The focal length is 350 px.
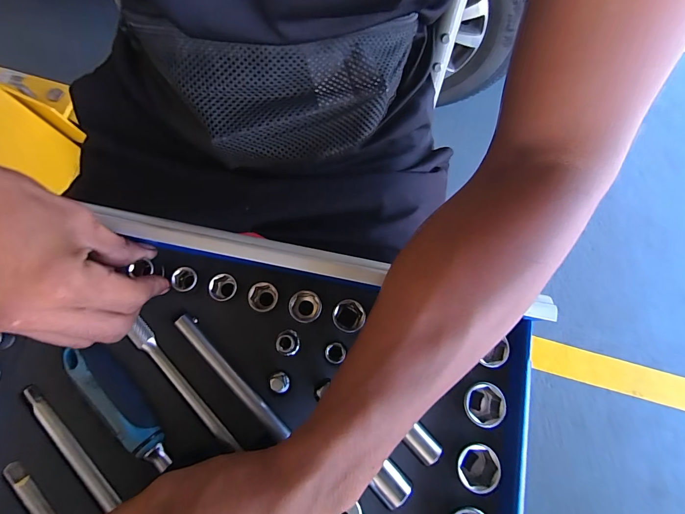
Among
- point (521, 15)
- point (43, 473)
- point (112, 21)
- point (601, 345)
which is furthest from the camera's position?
point (601, 345)

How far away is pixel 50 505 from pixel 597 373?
1.517m

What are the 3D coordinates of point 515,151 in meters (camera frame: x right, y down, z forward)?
(0.107, -0.065, 0.216)

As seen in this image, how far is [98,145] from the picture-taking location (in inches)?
15.24

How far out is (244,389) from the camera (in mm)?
272

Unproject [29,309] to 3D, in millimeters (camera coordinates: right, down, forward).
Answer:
(-168, 28, 186)

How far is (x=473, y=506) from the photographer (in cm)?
25.6

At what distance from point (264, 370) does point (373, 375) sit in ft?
0.374

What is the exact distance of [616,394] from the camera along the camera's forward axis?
48.67 inches

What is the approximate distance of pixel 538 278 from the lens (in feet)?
0.688

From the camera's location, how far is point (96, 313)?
22.0 centimetres

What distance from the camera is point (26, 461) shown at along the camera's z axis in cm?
25.9

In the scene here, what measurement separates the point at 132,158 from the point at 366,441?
368mm

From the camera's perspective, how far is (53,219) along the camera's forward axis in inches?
7.98

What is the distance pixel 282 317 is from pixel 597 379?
1.406 m

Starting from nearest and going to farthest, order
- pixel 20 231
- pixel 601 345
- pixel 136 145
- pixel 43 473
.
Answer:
pixel 20 231 < pixel 43 473 < pixel 136 145 < pixel 601 345

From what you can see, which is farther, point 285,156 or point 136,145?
point 136,145

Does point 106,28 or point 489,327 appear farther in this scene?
point 106,28

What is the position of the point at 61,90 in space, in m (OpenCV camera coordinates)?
(-0.881, -0.522, 1.093)

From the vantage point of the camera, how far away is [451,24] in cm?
36.6

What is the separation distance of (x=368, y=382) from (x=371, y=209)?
0.203m

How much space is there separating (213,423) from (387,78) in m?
0.314

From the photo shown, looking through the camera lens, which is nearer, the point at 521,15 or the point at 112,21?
the point at 521,15
